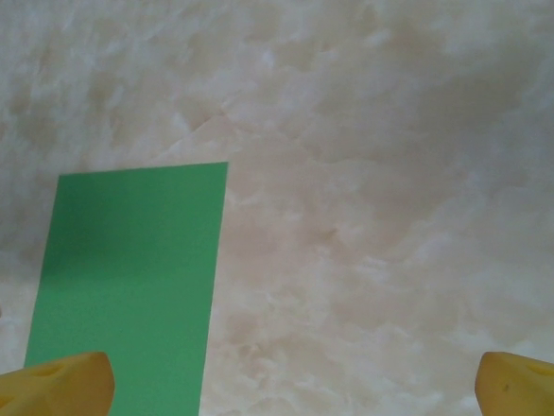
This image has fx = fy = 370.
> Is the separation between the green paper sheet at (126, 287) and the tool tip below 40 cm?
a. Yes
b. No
a
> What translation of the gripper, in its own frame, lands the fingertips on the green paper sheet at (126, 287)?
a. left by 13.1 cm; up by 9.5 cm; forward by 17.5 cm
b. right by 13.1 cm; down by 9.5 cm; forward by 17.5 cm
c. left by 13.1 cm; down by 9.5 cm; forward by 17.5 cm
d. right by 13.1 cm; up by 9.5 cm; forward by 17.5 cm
c
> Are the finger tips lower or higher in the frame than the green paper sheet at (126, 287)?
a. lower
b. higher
a
